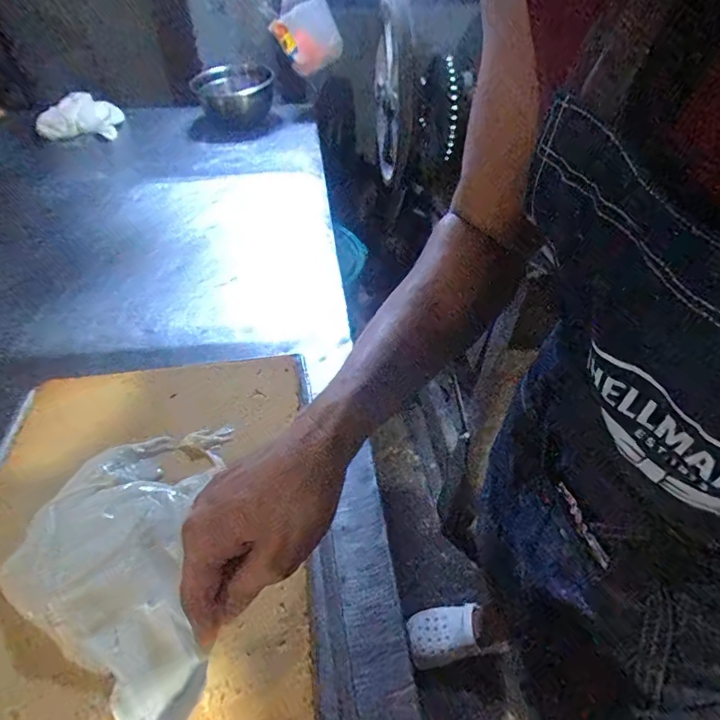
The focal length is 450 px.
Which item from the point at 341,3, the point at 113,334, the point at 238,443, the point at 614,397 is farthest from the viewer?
the point at 341,3

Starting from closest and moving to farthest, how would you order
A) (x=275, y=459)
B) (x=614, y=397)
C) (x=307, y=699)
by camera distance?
(x=614, y=397), (x=275, y=459), (x=307, y=699)

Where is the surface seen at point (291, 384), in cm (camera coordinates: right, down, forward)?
(-7.4, 2.7, 48.6)

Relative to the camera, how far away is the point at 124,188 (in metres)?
0.900

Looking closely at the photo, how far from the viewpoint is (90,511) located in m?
0.364

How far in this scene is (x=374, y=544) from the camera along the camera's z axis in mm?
393

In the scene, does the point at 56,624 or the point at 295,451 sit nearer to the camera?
the point at 295,451

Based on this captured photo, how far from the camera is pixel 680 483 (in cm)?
22.4

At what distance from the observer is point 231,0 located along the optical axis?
1054 mm

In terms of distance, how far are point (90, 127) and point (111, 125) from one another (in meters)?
0.048

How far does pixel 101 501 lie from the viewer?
371 mm

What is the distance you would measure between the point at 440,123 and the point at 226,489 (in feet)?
3.867

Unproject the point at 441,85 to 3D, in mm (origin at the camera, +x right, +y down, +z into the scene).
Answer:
(204, -690, 1123)

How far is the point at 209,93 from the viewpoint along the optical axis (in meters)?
1.068

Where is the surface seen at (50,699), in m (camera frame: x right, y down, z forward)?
(-0.195, 0.214, 0.282)

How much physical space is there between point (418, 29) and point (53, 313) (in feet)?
3.284

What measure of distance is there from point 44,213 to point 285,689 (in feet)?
2.633

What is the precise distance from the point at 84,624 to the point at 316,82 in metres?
1.225

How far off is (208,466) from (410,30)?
1089 mm

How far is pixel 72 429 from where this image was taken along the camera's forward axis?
442 millimetres

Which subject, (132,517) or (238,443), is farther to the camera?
(238,443)

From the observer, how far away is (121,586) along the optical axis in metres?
0.321

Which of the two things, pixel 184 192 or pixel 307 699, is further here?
pixel 184 192
